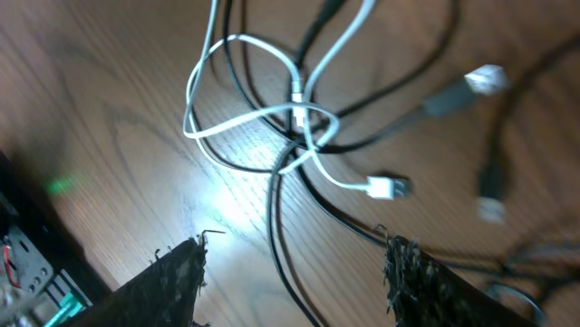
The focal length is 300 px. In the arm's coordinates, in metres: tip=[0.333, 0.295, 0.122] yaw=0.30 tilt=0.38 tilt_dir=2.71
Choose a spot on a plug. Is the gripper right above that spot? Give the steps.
Plug: at (385, 189)
Spot straight below the gripper: (338, 179)
Gap right in the image: about 0.034 m
Gap up in the image: about -0.003 m
Image right, in the arm's axes = (cos(yaw), sin(yaw)) = (cos(0.30), sin(0.30)) = (0.955, 0.296)
Image up, in the arm's axes = (-sin(yaw), cos(yaw)) = (-0.296, 0.955)
Move = gap right * image right + gap up * image up = 0.034 * (0.955, 0.296) + (-0.003) * (-0.296, 0.955) = (0.033, 0.007) m
Target = tip + move = (0.333, 0.295) + (0.033, 0.007) = (0.366, 0.302) m
Distance to move = sqrt(0.033^2 + 0.007^2) = 0.034 m
Lined up (within 0.02 m)? 0.034 >= 0.02, so no
